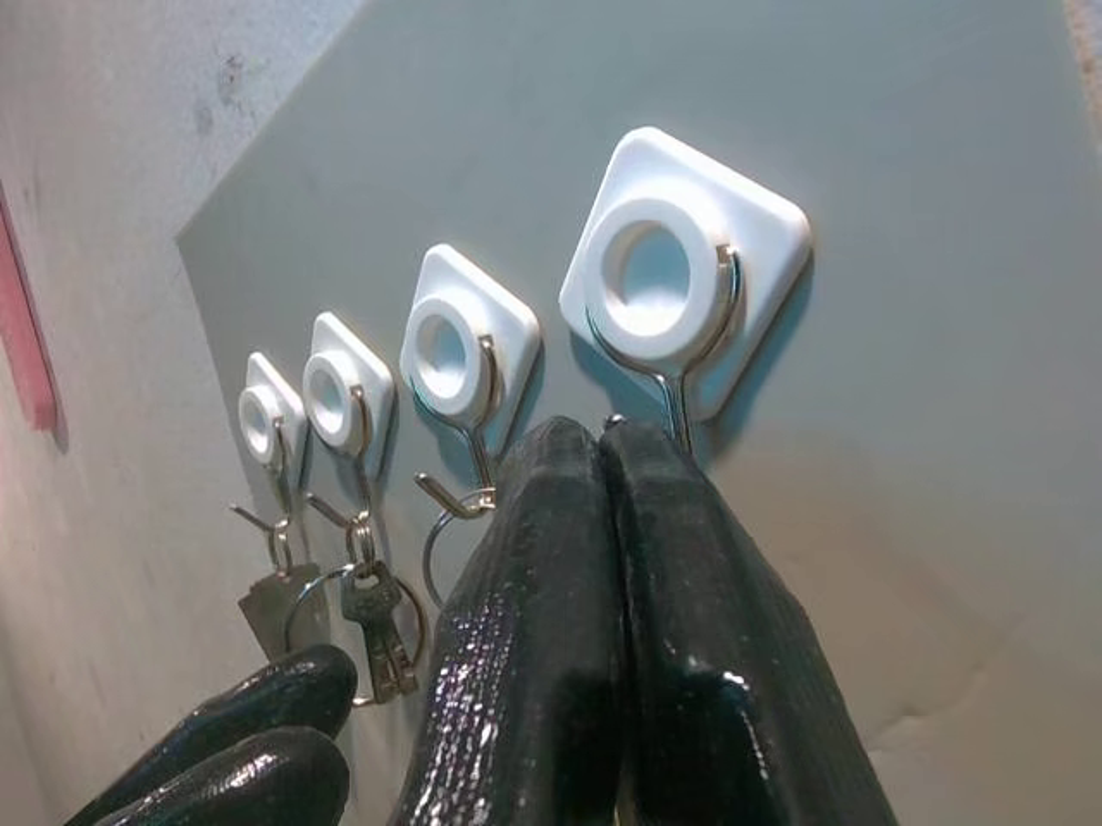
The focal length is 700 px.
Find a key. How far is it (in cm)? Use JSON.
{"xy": [369, 603], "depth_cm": 20.6}
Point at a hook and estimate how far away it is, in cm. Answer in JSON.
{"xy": [672, 382], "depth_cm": 12.4}
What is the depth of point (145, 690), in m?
0.57
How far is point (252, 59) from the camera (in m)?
0.23
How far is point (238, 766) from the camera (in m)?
0.12
